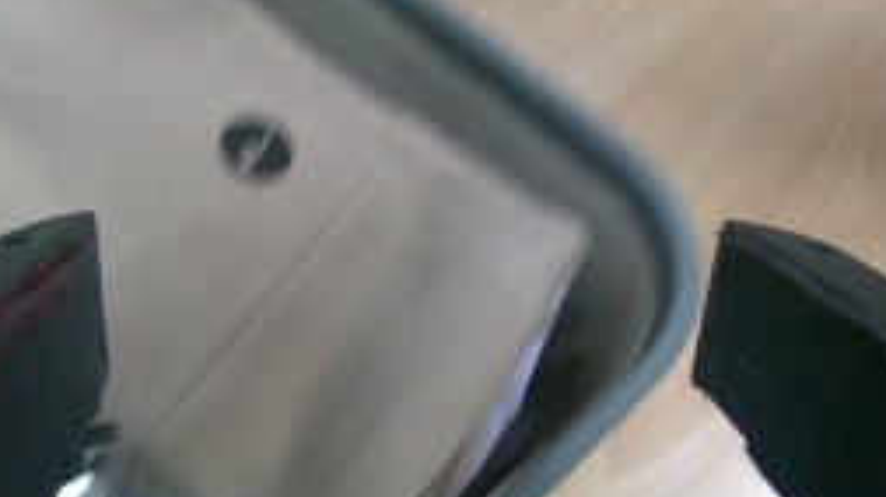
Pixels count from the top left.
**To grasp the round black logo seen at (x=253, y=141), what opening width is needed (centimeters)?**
The round black logo seen at (x=253, y=141) has a width of 1.4 cm.

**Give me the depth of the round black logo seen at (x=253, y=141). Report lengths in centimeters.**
From the viewpoint of this photo, the round black logo seen at (x=253, y=141) is 14.8 cm away.

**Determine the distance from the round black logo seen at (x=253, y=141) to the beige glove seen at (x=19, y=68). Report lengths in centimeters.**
The distance of the round black logo seen at (x=253, y=141) from the beige glove seen at (x=19, y=68) is about 4.7 cm.

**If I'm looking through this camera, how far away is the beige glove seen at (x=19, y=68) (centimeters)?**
From where the picture was taken, the beige glove seen at (x=19, y=68) is about 14.7 cm away.

